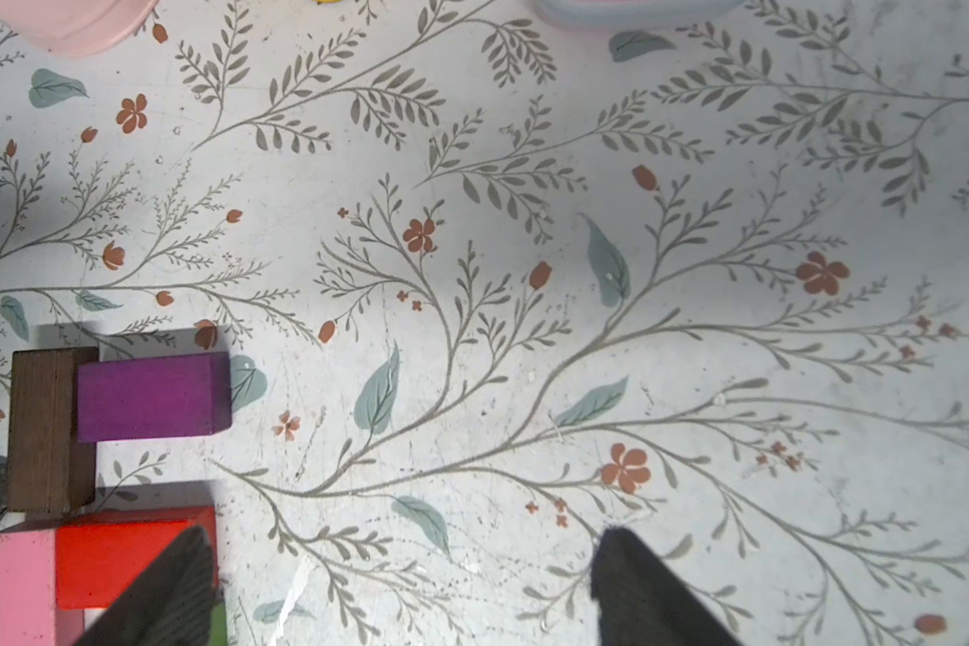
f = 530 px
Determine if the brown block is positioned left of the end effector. Yep.
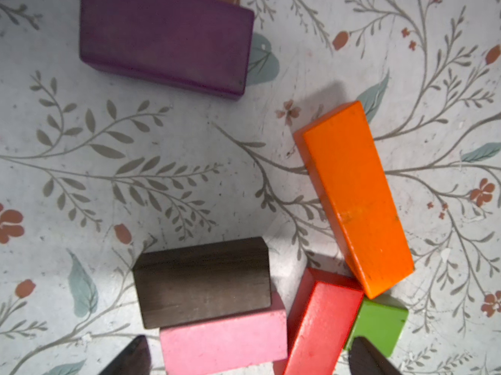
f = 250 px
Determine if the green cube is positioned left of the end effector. Nope.
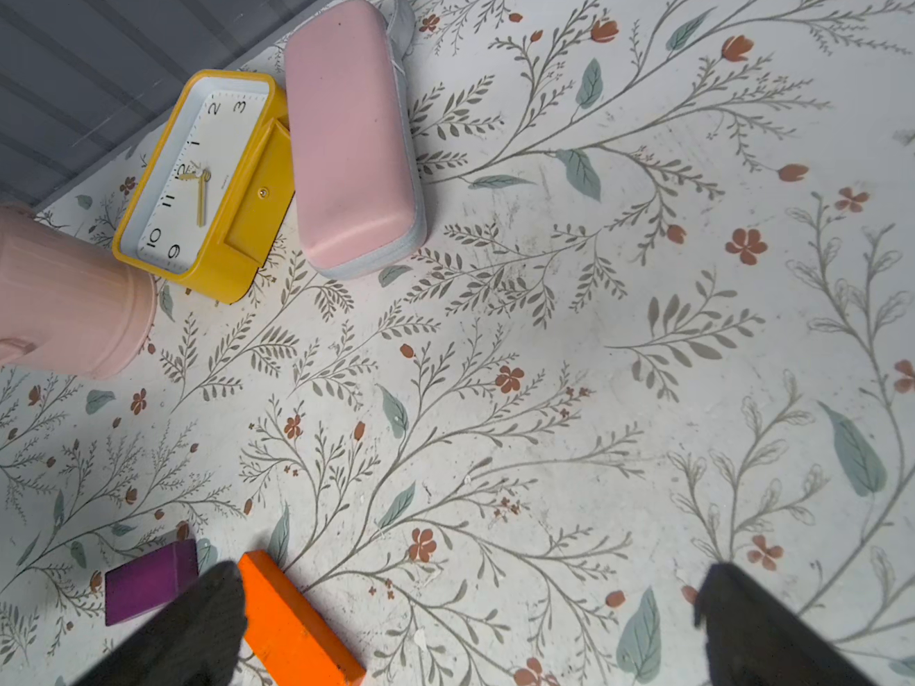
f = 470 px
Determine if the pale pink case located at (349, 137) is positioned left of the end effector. Yep.
